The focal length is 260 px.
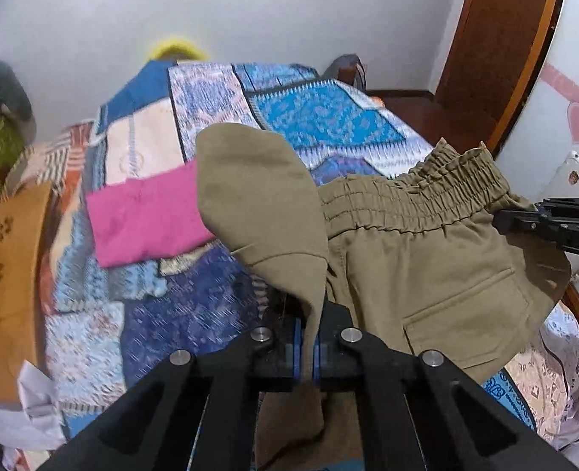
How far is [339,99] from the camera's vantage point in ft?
1.755

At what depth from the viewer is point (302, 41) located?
1253 mm

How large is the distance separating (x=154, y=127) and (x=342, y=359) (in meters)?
0.560

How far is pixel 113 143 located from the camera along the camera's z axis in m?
0.438

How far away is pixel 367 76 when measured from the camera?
1639 millimetres

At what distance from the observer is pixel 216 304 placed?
25.3 centimetres

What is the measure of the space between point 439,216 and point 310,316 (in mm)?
152

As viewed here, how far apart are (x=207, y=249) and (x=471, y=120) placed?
229.2cm

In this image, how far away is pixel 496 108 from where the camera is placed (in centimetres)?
136.6

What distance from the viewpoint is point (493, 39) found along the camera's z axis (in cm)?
108.3

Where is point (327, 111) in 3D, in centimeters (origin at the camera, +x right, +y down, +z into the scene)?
(7.8, -26.2, 50.4)

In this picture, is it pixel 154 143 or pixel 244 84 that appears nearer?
pixel 154 143

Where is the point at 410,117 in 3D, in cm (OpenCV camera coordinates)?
(91.4, -89.0, 169.0)

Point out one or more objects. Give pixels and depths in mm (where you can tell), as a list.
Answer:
- olive pants [417, 258]: 165 mm
- elastic waistband [417, 189]
- folded pink garment [148, 215]: 371 mm
- patchwork bedspread [323, 121]: 480 mm

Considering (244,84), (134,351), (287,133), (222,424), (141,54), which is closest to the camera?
(222,424)

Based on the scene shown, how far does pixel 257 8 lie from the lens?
3.245 ft

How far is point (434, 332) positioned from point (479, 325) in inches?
1.56

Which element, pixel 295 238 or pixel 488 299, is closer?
pixel 295 238
